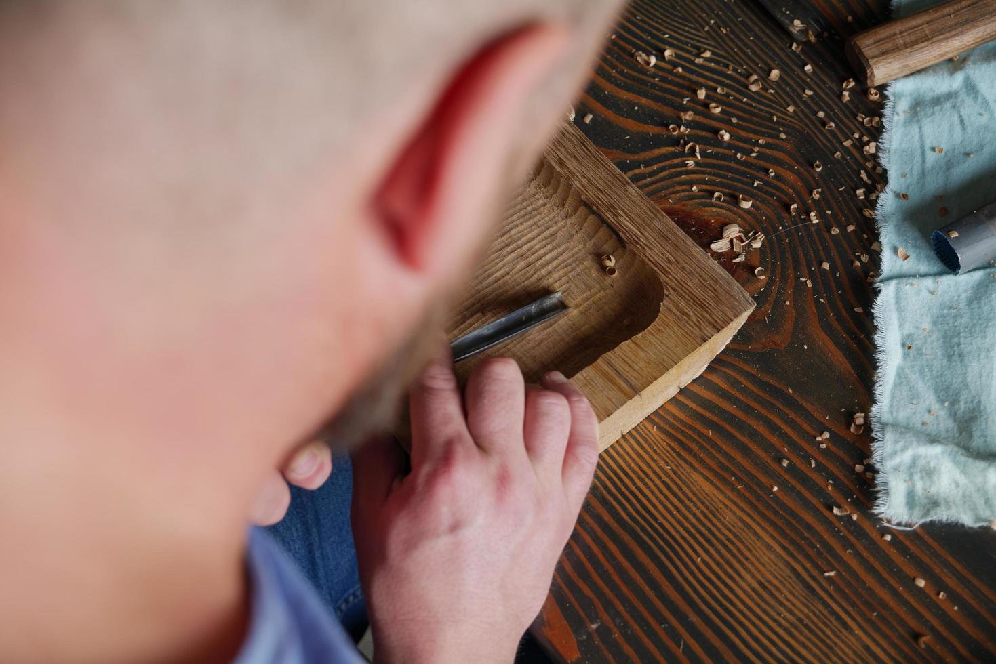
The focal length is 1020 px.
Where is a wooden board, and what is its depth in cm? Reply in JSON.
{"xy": [605, 309], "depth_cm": 48.1}
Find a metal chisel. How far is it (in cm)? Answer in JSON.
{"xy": [508, 326], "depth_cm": 46.4}
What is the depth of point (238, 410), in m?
0.281
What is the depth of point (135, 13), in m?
0.235
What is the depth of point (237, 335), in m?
0.266
